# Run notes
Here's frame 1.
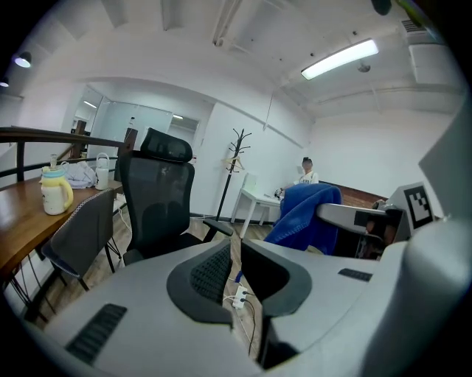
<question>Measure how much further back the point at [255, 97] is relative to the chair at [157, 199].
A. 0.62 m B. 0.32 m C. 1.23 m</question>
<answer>C</answer>
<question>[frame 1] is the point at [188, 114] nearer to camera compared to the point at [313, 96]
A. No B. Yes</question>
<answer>A</answer>
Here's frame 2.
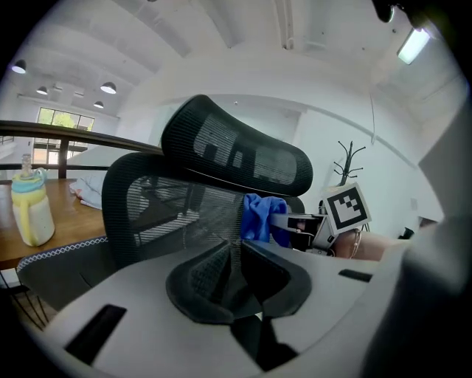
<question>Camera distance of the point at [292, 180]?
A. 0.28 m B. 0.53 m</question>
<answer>A</answer>
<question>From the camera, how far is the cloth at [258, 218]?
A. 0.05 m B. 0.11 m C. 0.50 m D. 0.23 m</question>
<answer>D</answer>
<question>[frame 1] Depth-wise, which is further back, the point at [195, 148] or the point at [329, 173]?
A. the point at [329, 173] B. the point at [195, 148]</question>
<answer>B</answer>
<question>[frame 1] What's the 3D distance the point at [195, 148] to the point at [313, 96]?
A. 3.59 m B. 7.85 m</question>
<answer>A</answer>
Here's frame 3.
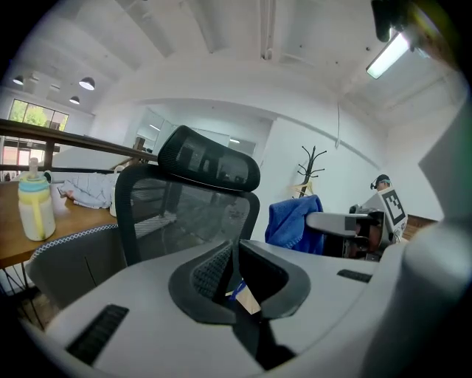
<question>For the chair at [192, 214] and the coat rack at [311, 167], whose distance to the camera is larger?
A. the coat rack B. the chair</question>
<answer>A</answer>
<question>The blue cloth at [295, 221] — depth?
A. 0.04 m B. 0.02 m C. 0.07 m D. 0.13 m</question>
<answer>D</answer>
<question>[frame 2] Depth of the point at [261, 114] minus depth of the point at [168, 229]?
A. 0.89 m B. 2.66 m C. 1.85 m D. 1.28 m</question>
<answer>B</answer>
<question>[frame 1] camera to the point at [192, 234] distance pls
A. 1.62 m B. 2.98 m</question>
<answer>A</answer>
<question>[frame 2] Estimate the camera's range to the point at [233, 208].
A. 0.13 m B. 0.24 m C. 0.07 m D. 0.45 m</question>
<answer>B</answer>
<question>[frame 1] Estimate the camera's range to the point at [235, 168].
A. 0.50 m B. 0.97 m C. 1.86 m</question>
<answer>C</answer>
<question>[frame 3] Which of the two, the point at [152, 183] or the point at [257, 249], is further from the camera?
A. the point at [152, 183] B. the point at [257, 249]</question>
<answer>A</answer>
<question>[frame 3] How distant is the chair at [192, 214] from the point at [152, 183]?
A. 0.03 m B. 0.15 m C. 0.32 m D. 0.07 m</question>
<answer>B</answer>
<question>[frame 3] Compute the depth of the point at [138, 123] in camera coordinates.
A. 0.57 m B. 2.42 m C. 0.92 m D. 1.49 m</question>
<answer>B</answer>
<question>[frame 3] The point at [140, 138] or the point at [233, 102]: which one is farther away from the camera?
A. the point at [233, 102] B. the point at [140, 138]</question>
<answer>B</answer>
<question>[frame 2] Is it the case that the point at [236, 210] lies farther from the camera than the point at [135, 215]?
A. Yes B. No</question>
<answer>A</answer>
